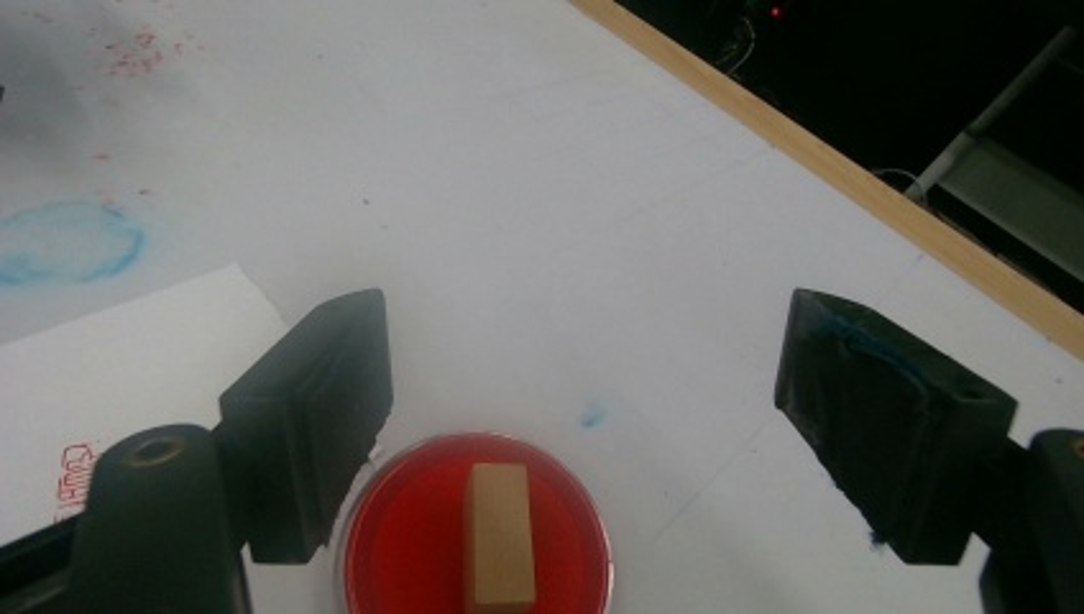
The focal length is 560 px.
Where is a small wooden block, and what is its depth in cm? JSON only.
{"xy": [499, 566], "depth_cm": 13.5}
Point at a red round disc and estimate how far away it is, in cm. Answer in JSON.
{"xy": [405, 533], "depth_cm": 15.8}
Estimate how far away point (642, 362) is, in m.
0.237
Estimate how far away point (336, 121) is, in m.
0.292
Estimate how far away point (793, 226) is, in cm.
33.2
